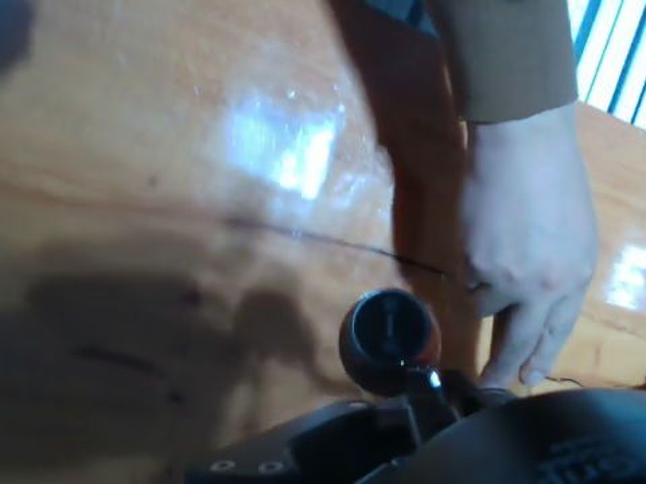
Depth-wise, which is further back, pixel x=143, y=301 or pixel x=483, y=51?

pixel x=143, y=301

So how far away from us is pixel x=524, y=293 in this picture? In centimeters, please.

~34.7 centimetres

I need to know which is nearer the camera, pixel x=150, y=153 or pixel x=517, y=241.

pixel x=517, y=241

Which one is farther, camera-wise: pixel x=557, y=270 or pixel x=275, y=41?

pixel x=275, y=41

